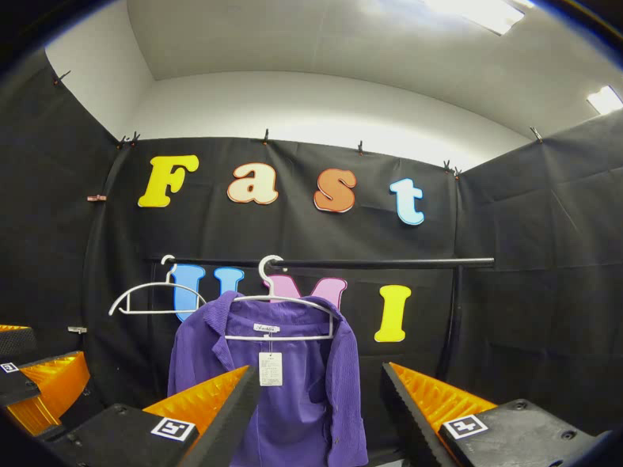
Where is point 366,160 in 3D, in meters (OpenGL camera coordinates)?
(0.285, 0.443, -1.269)

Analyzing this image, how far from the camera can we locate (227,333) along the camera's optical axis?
0.456 m

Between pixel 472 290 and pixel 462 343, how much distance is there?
30.2 cm

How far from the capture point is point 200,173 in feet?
3.556

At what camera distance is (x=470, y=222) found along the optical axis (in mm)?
1172

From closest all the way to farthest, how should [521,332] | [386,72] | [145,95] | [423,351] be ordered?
[521,332], [423,351], [145,95], [386,72]

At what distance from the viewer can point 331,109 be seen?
1.670 meters

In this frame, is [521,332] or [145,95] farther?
[145,95]

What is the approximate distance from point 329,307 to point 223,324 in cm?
22.9

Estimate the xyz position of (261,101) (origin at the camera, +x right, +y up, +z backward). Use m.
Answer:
(-0.366, 1.099, -1.598)

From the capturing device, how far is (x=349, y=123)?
64.78 inches

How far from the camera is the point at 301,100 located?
1667mm

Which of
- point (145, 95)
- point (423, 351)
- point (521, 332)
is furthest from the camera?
point (145, 95)

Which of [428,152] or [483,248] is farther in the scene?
[428,152]

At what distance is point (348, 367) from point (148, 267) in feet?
3.045

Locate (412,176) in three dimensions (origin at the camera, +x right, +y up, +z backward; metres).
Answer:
(0.548, 0.367, -1.288)

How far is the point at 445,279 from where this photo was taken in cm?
113.6

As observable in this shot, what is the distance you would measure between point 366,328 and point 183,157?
1.255 metres

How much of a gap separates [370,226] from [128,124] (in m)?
1.786

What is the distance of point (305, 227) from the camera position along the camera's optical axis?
1.095m

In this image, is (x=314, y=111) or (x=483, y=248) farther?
(x=314, y=111)

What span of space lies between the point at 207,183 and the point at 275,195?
32.2 cm

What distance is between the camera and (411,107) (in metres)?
1.846
